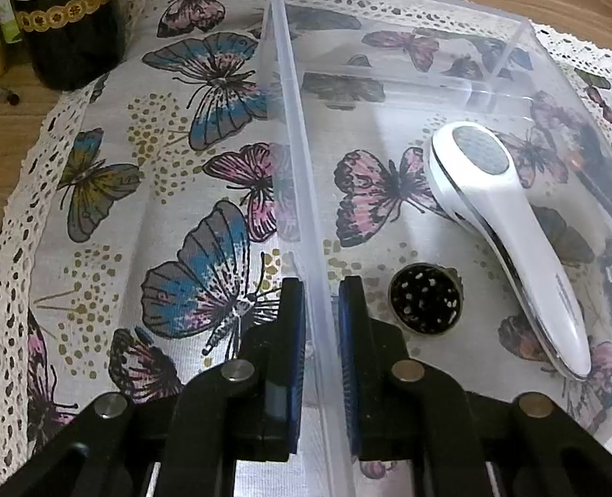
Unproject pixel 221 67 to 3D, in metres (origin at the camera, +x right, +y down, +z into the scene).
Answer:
(-0.054, -0.110, 0.234)

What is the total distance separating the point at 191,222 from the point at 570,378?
0.204m

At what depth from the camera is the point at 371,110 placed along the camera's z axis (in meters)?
0.240

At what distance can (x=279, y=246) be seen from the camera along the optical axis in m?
0.188

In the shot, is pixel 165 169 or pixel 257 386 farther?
pixel 165 169

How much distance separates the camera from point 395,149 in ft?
0.744

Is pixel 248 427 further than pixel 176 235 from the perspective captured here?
No

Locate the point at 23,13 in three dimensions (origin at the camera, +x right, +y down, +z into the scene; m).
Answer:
(-0.166, -0.125, 0.166)

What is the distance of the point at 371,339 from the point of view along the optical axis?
0.093 m

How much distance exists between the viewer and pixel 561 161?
0.196 metres

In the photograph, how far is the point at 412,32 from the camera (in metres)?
0.208

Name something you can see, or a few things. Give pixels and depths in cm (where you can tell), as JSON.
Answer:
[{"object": "clear plastic storage bin", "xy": [512, 54]}, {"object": "round grinder", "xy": [424, 298], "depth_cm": 17.3}, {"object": "lint shaver", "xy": [512, 236], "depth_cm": 17.9}, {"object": "lace-edged butterfly-print cloth", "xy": [187, 182]}]

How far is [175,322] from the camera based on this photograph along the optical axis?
0.538 feet

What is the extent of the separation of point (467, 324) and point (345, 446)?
11.5 centimetres

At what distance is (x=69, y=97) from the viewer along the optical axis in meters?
0.216

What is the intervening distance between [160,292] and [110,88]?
13.5 cm

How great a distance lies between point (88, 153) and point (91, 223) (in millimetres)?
46
